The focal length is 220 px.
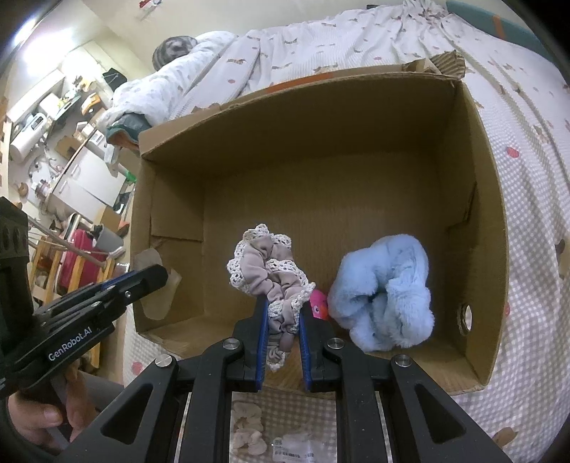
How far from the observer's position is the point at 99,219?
157.6 cm

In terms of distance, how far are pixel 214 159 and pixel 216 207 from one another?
0.069 meters

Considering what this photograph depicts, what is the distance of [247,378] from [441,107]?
192 mm

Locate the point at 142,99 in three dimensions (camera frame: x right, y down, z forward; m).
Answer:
(-0.371, -0.388, 0.387)

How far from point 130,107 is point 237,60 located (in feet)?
1.383

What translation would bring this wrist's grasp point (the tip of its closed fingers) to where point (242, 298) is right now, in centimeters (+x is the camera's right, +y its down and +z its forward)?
(-4.7, 2.0, 10.6)

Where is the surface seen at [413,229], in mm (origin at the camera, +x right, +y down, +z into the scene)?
(116, -15, 171)

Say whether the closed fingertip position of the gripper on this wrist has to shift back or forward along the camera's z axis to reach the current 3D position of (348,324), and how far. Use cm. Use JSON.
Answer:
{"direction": "forward", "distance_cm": 2.9}

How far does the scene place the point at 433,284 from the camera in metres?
0.157

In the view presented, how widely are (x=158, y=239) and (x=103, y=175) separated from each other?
2743 millimetres

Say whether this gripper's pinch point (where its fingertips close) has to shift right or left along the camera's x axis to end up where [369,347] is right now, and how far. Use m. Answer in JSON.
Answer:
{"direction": "right", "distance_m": 0.064}

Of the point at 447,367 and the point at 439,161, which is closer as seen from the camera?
the point at 447,367

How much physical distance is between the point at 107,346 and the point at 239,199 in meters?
1.596

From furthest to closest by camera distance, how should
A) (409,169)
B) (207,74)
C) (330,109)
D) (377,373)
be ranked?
(207,74)
(409,169)
(330,109)
(377,373)

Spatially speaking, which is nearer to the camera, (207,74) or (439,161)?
(439,161)

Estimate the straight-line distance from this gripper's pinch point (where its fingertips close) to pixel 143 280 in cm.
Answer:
10.7

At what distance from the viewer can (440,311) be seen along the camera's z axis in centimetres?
14.9

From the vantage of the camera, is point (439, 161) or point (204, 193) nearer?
point (439, 161)

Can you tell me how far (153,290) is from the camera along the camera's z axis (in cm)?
14.9

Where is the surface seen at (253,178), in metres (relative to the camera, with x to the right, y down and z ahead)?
(-0.035, -0.079, 0.242)

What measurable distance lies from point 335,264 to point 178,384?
0.165 metres

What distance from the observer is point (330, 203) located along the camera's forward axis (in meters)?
0.205

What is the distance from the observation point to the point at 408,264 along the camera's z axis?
0.124 meters

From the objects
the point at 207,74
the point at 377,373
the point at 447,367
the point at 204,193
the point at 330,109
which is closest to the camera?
the point at 377,373

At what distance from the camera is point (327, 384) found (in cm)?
6.5

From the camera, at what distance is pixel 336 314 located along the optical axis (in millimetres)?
158

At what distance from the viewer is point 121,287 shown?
0.120 m
